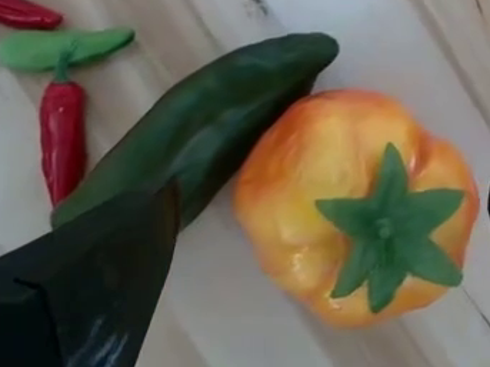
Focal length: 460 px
[request] How far are the fingers' ends from the dark cucumber @ [193, 134], in millimetres? A rough figure will do. Just the number.
[reply] 76
[request] How do I reposition the tool tip sideways and up or down so it's aimed at the pepper @ [359, 206], in millimetres? A rough figure will do. Just the number. Positive means right and down.
[reply] 7, 14
[request] Tell me the along-axis distance from the gripper's tips to the pepper @ [359, 206]. (in millimetres) A rough figure will do. Just the number.
[reply] 18
